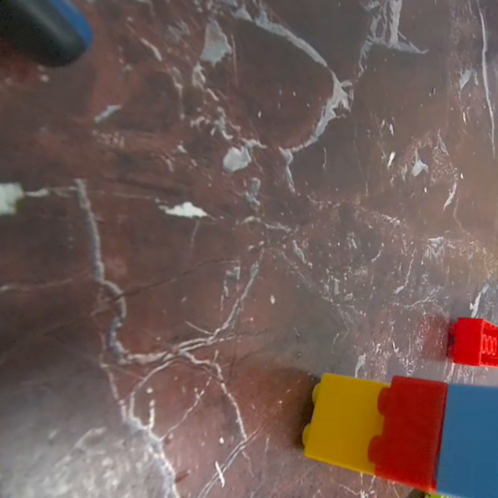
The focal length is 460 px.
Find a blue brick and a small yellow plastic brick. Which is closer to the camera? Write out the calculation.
Blue brick: pixel (487, 472), depth ~ 13.3 cm
Small yellow plastic brick: pixel (344, 424), depth ~ 17.5 cm
Compare the depths: 13.3 < 17.5
Closer: blue brick
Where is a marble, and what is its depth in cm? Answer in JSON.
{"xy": [32, 280], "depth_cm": 10.2}
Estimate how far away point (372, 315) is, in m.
0.238
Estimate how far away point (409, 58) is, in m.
0.262
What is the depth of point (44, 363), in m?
0.105
